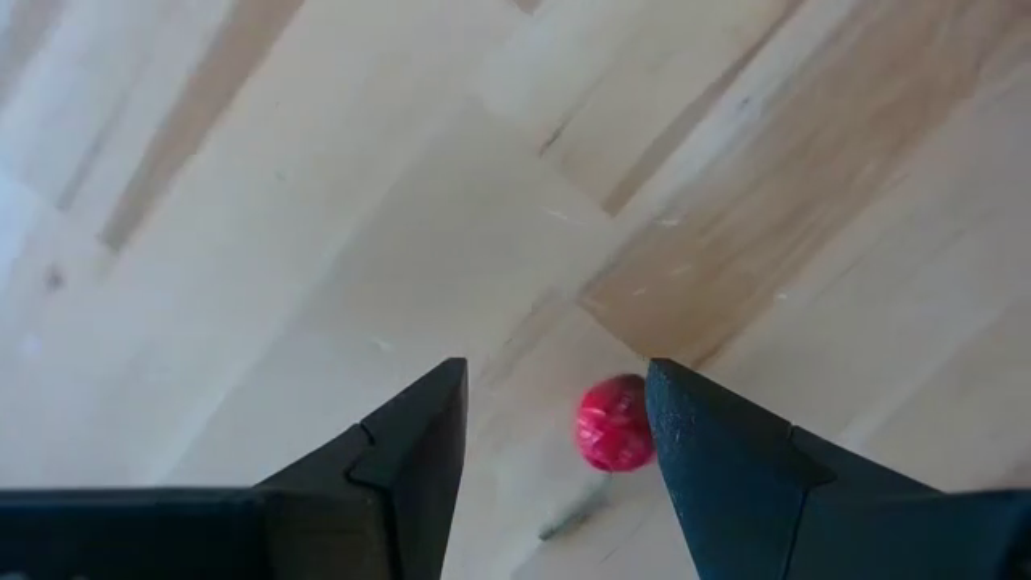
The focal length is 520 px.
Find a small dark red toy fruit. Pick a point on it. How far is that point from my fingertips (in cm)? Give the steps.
Where the fingertips would meet: pixel (568, 386), depth ≈ 11.0 cm
Small dark red toy fruit: pixel (614, 434), depth ≈ 12.4 cm
Ahead = object depth - fingertip depth = 12.4 - 11.0 = 1.4 cm
Right of the fingertips ≈ 1.2 cm
Down from the fingertips ≈ 1.4 cm
Straight-line distance = √(ahead² + right² + down²) = √(1.4² + 1.2² + 1.4²) = 2.3 cm
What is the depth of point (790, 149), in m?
0.126
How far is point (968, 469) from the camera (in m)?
0.137
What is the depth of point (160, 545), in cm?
3.5
